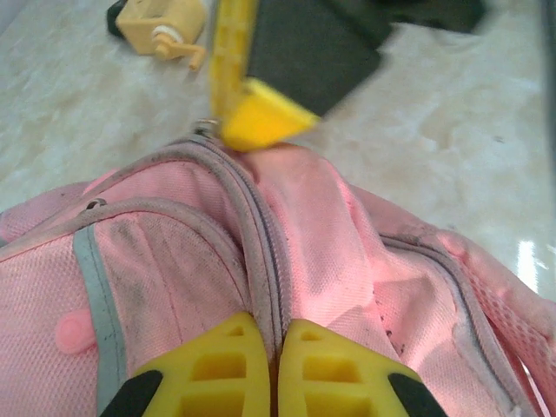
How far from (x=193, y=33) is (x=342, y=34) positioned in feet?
1.036

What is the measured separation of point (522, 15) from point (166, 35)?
1.120ft

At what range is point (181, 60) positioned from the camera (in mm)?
391

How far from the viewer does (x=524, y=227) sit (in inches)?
8.84

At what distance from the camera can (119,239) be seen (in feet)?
0.406

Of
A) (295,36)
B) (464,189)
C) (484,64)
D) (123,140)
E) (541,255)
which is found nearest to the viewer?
(295,36)

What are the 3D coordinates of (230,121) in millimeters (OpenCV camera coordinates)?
(-16, -34, 130)

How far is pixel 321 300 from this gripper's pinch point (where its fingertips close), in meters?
0.017

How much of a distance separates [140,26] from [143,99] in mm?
78

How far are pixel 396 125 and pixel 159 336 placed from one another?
248 millimetres

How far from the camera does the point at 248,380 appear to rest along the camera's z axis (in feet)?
0.202

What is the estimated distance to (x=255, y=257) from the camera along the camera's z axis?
3.67 inches

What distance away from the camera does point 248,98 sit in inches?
4.63

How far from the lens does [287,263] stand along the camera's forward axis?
0.097m

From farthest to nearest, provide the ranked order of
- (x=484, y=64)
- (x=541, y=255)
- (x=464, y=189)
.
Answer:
(x=484, y=64) > (x=464, y=189) > (x=541, y=255)

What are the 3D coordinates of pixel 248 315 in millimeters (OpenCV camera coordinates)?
(-6, 28, 90)

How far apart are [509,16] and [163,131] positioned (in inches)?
13.40

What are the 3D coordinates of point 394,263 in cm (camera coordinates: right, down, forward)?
(4.4, 1.9, 12.1)

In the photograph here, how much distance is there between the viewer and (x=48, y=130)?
391 millimetres

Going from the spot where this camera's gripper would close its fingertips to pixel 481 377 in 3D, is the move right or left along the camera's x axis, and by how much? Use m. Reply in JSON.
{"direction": "right", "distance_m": 0.066}

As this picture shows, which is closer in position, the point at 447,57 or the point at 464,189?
the point at 464,189

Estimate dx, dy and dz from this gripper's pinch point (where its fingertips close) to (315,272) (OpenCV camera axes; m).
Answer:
(0.012, -0.016, 0.010)

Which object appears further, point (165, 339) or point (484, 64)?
point (484, 64)

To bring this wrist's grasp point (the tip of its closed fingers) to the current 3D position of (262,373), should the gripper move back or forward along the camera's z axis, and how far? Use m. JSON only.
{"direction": "back", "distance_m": 0.030}

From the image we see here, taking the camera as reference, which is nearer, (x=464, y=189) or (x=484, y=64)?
(x=464, y=189)

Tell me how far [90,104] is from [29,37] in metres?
0.226

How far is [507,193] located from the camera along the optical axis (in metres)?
0.237
